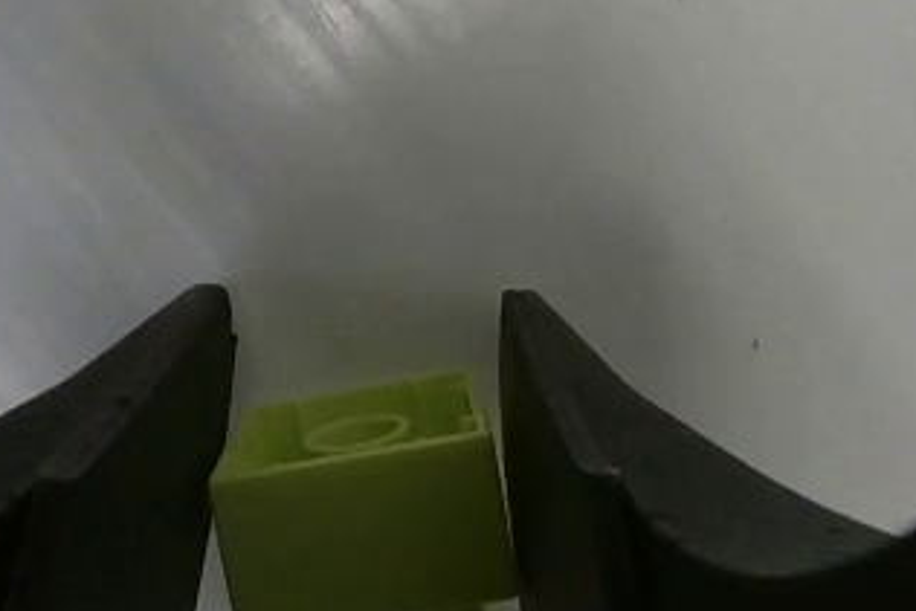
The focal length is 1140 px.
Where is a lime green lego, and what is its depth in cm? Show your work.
Location: (357, 502)
Edges: (222, 543), (499, 495)
Size in pixels = sqrt((499 - 222)^2 + (543 - 495)^2) = 281 px
True size ≈ 2.9 cm
Distance = focal length * true size / size in pixels = 1140 * 2.9 / 281 = 11.8 cm
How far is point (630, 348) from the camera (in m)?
0.151
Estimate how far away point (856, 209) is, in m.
0.151
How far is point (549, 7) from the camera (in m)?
0.149
